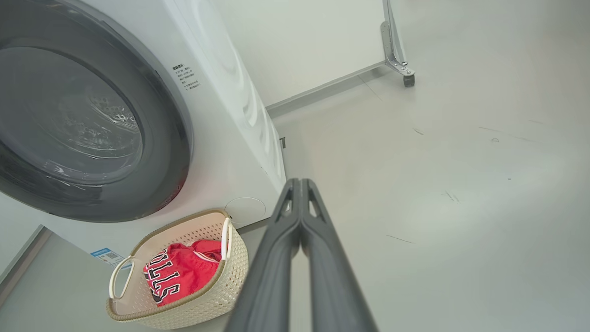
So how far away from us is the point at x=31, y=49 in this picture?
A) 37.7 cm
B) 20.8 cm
A) 37.7 cm
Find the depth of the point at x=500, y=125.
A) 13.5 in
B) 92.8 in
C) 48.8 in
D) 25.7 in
D) 25.7 in
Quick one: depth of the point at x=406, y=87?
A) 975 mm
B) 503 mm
A) 975 mm
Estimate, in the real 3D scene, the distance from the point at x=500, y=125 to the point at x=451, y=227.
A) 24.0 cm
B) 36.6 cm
B) 36.6 cm
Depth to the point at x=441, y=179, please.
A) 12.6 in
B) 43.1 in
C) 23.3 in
C) 23.3 in
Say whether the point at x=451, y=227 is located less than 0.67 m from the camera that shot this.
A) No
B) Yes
B) Yes
